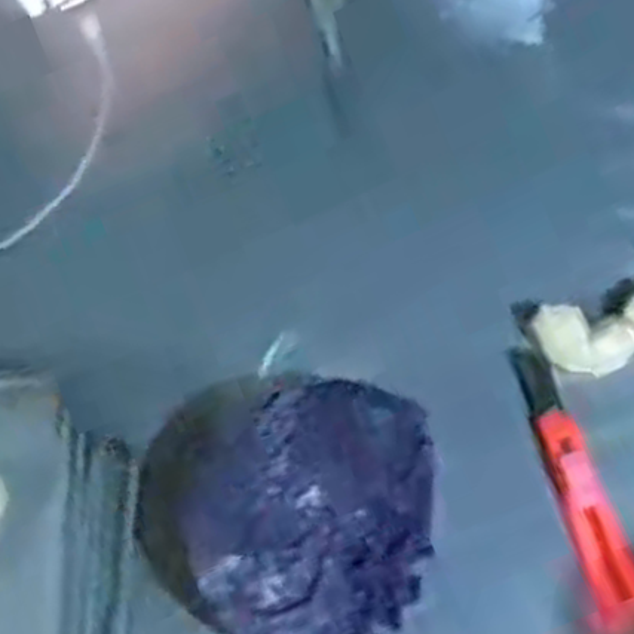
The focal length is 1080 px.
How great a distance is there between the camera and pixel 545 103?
0.836 meters

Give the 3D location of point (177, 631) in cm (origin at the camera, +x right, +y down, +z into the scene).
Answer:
(-8.3, 18.5, 63.2)

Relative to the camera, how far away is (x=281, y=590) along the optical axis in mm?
598

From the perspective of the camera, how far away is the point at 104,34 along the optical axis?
31.74 inches

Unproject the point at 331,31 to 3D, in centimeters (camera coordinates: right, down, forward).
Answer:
(1.0, -21.5, 82.6)

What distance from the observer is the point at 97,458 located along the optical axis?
650 mm

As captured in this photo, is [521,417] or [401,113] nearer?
[521,417]

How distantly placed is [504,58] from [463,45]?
32mm

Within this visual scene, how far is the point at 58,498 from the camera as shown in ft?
2.028

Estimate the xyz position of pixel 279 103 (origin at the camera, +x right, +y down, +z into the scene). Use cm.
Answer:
(-2.9, -16.2, 82.4)

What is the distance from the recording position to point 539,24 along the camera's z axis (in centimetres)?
85.0

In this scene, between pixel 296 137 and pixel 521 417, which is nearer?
pixel 521 417

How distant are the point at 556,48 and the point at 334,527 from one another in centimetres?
43.2

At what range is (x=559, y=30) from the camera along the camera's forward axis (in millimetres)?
852

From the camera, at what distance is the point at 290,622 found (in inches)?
23.52

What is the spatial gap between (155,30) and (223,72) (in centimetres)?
6.2

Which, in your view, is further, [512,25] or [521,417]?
[512,25]

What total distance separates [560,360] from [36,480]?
1.111 feet

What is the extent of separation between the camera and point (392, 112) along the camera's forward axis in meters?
0.831

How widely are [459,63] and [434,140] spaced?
2.49 inches

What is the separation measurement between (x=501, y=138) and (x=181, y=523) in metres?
0.397
